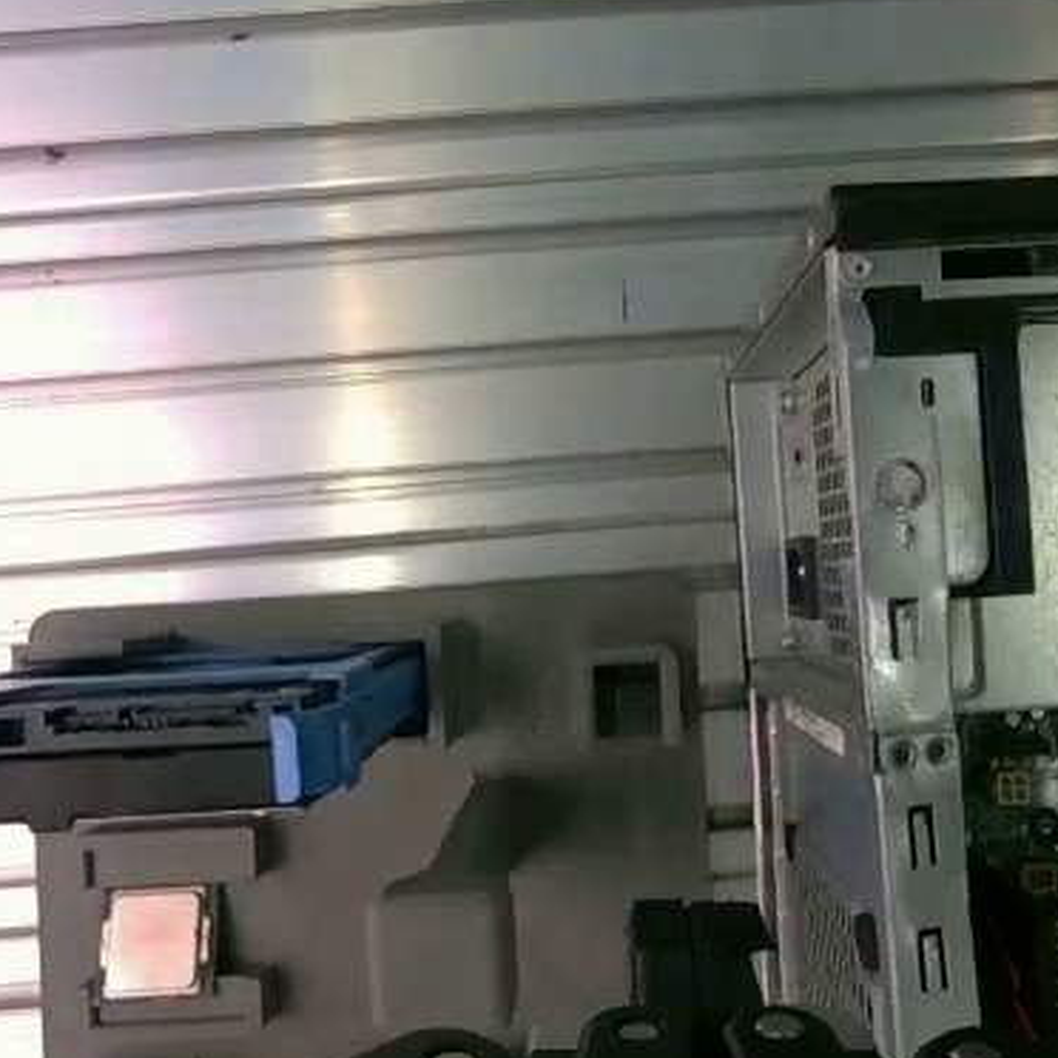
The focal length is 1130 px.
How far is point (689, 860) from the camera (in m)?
0.371
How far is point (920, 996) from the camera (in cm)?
20.2
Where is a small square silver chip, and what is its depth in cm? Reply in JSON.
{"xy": [157, 931], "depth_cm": 35.4}
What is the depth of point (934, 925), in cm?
20.4
